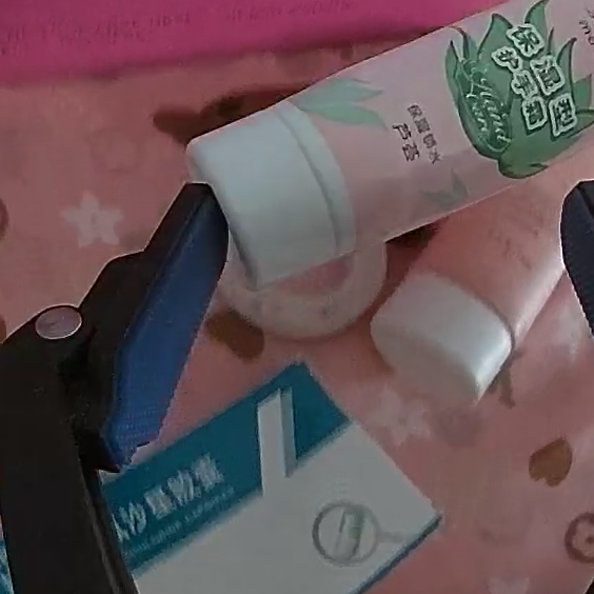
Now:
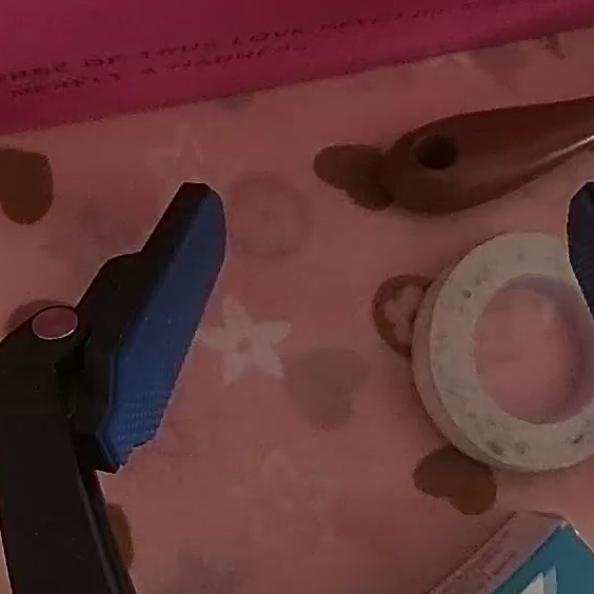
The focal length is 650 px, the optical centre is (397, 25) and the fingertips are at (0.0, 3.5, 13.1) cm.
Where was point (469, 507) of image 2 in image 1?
[243, 355]
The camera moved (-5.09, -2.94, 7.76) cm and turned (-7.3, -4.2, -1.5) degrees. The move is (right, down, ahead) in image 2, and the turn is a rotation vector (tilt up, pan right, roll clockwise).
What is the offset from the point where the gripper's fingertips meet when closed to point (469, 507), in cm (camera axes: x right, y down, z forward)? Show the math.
Match in image 1: (243, 355)
Lens distortion: too large to triangulate
Depth ≈ 11.4 cm
Right of the camera ≈ 1.6 cm
Down from the camera ≈ 10.6 cm
Offset = (right, down, depth) − fingertips = (1.6, 10.6, 11.4) − (0.0, 3.5, 13.1) = (1.6, 7.1, -1.7) cm
Is that point where the fingertips would close? no
